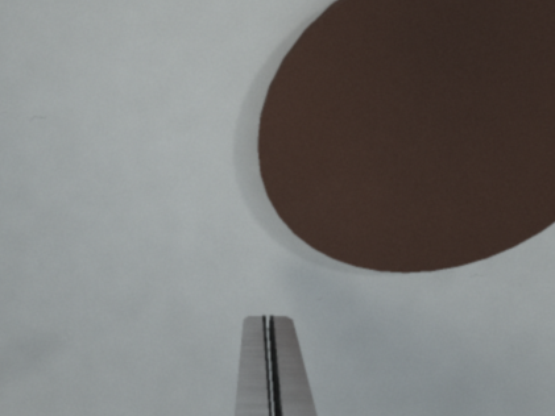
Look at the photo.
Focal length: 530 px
Figure out whether the coaster located at 448,109 or the spot at pixel 525,310 is nearer the camera.
=> It's the coaster located at 448,109.
Camera-to-spot at pixel 479,154 range?
=> The spot at pixel 479,154 sits about 15.5 cm away.
What's the camera's distance to the spot at pixel 446,187?
=> It's 16.2 cm away.
Work out whether the spot at pixel 524,42 or the spot at pixel 462,171 is the more distant one.
=> The spot at pixel 462,171 is deeper.
Please tell me the depth of the spot at pixel 125,102 as seen from the camera.
=> Depth: 14.3 cm.
How far does the spot at pixel 103,24 lie from the point of view of this shot?
=> 13.0 cm or so.
